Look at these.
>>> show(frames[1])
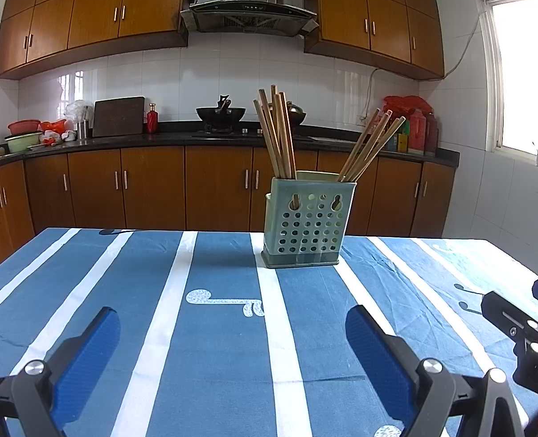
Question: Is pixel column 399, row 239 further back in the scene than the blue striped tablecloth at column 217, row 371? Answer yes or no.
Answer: yes

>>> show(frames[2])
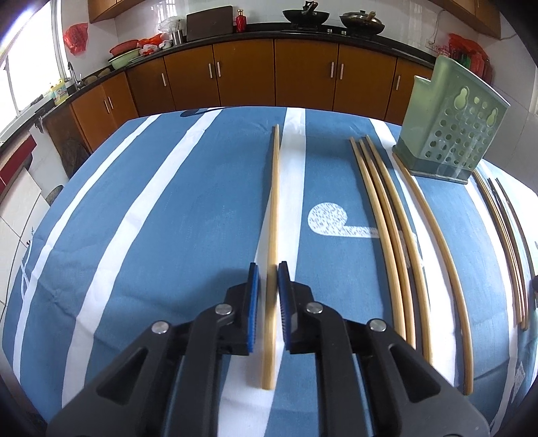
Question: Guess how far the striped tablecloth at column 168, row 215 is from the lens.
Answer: approx. 0.5 ft

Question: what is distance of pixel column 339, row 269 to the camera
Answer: approx. 0.4 ft

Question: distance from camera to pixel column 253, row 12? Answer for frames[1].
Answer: approx. 4.4 ft

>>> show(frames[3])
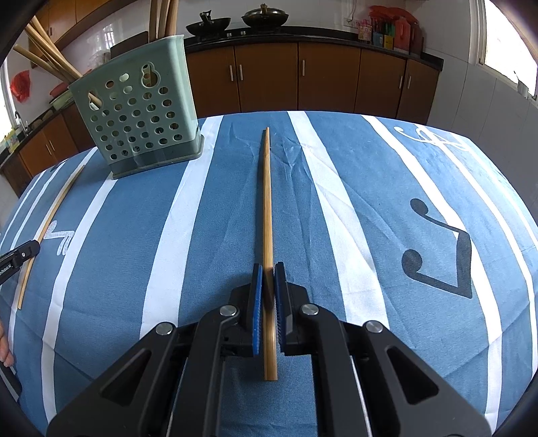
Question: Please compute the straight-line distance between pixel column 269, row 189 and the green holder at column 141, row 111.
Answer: approx. 0.5 ft

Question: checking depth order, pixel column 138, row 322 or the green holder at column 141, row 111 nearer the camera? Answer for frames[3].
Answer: pixel column 138, row 322

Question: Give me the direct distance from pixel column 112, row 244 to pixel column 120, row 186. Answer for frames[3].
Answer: approx. 0.3 ft

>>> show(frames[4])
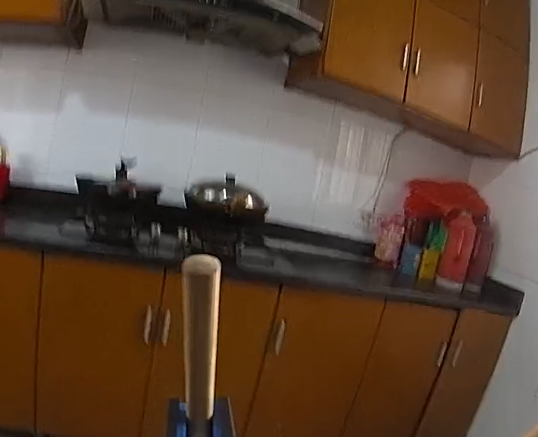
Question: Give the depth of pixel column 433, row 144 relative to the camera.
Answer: approx. 7.2 ft

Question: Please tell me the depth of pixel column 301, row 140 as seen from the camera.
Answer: approx. 6.5 ft

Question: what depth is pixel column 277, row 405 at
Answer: approx. 4.9 ft

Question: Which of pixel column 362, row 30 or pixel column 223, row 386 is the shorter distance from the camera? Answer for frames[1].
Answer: pixel column 223, row 386

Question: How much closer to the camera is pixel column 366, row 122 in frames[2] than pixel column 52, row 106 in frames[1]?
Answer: 4.5 ft

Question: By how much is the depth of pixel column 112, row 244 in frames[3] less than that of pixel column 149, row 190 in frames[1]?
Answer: 4.3 ft

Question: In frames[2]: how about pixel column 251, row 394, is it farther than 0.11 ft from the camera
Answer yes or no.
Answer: yes

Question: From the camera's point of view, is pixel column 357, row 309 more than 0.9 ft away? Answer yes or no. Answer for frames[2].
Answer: no

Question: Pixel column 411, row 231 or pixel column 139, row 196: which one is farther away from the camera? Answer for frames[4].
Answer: pixel column 411, row 231

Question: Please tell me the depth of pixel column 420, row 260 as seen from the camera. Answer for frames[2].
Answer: approx. 0.4 ft

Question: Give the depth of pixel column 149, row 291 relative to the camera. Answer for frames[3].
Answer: approx. 0.4 ft

